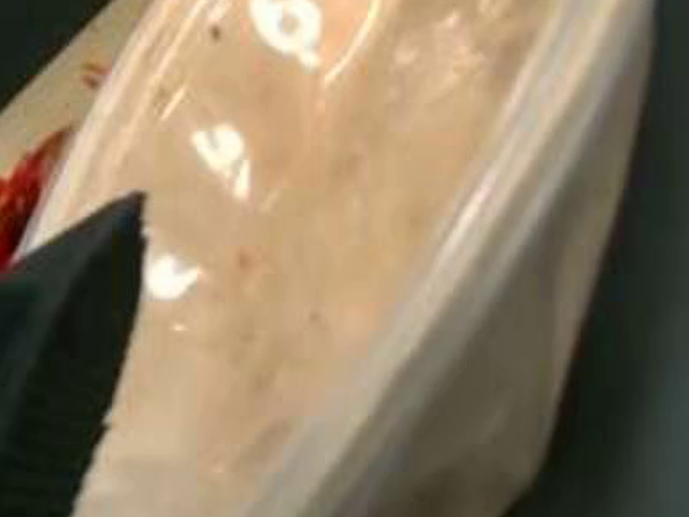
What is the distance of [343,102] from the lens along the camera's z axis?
212 mm

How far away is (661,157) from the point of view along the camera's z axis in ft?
0.59

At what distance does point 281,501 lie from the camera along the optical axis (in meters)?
0.10

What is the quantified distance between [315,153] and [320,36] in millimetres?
25

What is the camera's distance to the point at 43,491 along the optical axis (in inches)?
3.88

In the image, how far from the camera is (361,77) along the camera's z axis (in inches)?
8.33

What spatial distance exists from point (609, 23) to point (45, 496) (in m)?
0.08

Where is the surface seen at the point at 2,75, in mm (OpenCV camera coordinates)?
(-249, -101, 629)

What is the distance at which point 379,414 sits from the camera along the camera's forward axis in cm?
9.9

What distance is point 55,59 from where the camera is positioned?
2.026 ft

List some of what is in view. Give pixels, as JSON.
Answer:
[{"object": "bowl", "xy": [368, 148]}]

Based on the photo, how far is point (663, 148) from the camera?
0.588 ft

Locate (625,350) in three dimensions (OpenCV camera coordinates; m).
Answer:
(0.053, 0.013, 0.161)
